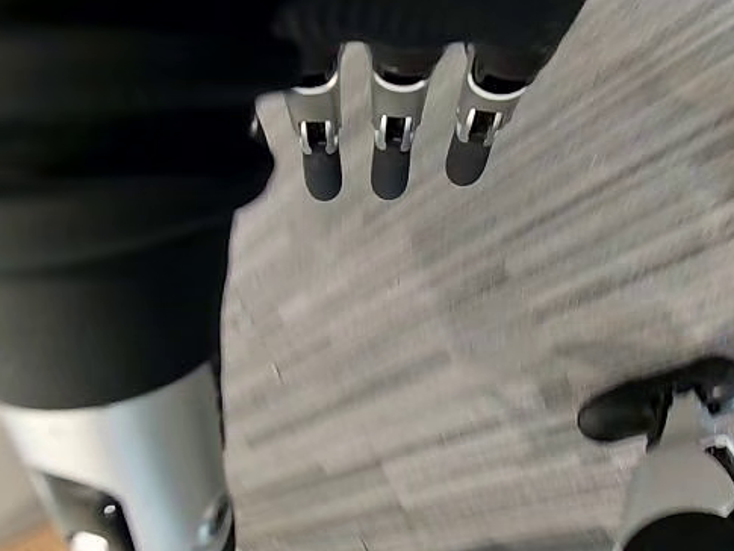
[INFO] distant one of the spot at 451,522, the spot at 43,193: The spot at 451,522
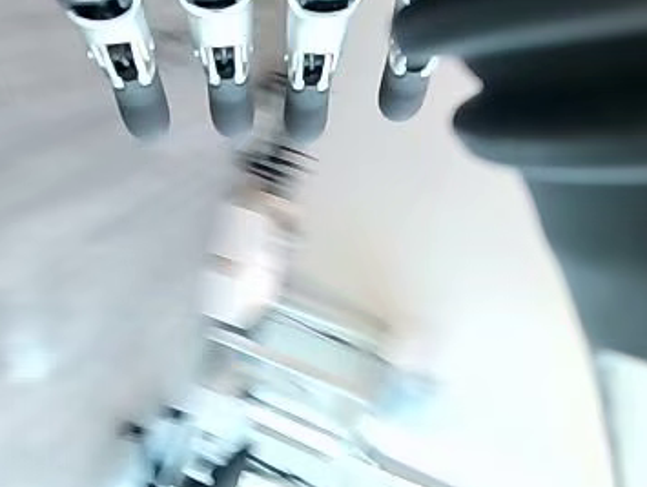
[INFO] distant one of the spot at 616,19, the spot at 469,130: The spot at 469,130
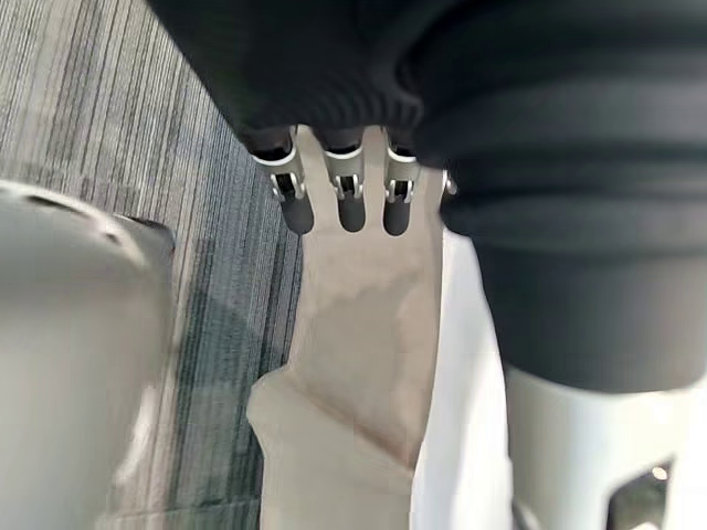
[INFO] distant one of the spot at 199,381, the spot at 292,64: The spot at 199,381
